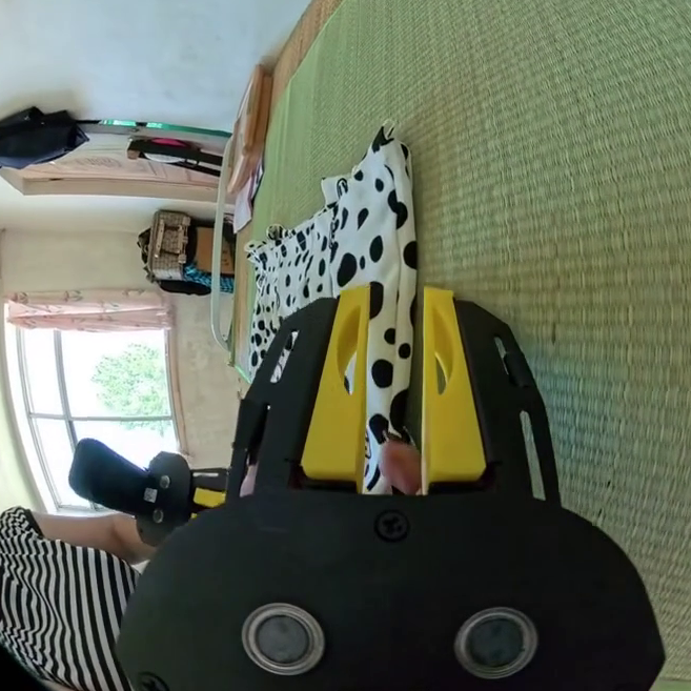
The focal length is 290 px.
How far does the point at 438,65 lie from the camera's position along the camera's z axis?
0.165m

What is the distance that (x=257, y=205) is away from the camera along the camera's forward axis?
2.759 feet

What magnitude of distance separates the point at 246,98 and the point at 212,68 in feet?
0.660

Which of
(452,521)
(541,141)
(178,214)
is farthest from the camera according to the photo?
(178,214)

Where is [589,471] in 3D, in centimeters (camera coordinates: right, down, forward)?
(11.6, 6.9, 10.7)

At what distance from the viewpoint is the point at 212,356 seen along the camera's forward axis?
3.288 m

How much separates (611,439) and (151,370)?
3.832 meters

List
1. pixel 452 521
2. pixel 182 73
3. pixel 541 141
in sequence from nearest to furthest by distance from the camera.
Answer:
1. pixel 452 521
2. pixel 541 141
3. pixel 182 73

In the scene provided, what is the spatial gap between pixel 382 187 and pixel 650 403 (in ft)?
0.775

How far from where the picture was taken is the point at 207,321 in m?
3.173

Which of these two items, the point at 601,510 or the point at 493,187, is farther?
the point at 493,187

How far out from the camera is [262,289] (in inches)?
24.78

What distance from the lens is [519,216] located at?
134 mm

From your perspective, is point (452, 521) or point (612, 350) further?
point (612, 350)

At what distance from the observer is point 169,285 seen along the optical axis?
272.4cm

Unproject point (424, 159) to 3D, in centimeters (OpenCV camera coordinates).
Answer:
(5.9, -14.6, 19.6)

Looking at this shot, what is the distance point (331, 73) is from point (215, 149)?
121.7 centimetres

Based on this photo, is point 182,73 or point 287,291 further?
point 182,73

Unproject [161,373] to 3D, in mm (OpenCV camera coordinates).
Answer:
(-2155, 387, 3157)

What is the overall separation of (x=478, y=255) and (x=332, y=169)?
28.0 cm

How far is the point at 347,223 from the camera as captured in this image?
278 mm

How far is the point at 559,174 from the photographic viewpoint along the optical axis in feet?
0.352

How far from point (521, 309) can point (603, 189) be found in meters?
0.077
